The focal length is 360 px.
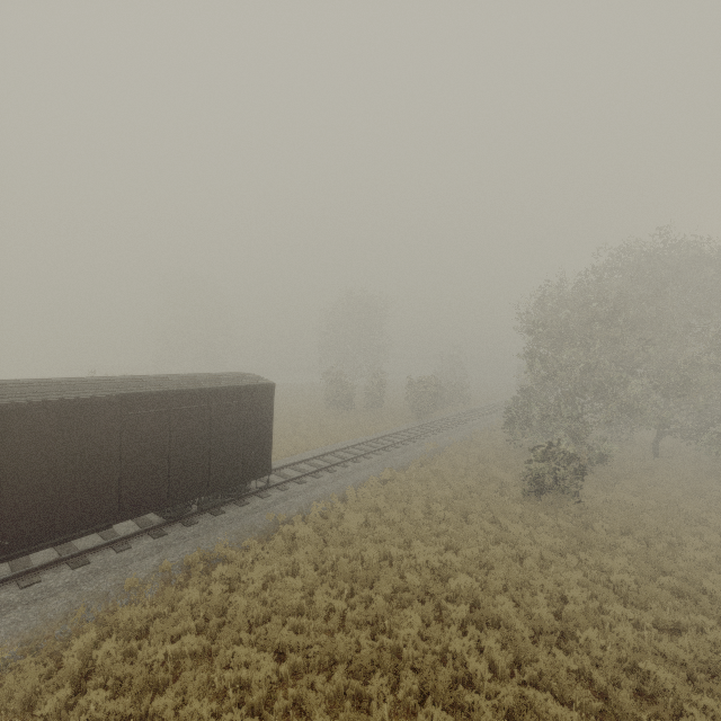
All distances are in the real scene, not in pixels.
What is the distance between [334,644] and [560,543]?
30.2 ft

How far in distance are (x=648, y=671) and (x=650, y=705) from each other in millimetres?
1529

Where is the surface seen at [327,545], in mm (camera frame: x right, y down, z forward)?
(-1177, 6562, 12766)

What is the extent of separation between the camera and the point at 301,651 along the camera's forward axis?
8008 millimetres

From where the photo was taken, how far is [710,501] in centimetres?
1795

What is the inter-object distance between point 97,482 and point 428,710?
9.39 meters

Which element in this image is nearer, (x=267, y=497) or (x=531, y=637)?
(x=531, y=637)

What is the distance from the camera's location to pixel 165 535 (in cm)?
1162

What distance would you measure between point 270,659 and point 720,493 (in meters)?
22.9

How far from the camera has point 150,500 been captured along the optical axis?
422 inches

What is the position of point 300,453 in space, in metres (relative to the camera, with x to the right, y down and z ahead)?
(-3.64, 5.62, 21.78)

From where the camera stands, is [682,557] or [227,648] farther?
[682,557]

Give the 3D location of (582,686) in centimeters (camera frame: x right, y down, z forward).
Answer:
(484, 710, 784)

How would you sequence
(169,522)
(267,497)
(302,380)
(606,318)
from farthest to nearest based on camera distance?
1. (302,380)
2. (606,318)
3. (267,497)
4. (169,522)

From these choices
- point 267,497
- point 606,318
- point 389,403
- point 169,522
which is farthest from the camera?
point 389,403

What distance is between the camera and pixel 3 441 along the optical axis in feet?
26.6

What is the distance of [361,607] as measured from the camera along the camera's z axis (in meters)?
9.38

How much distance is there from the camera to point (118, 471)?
32.8 feet

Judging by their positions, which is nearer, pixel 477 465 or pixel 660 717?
pixel 660 717

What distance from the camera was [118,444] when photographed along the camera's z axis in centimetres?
995

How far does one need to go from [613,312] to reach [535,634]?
54.2 feet
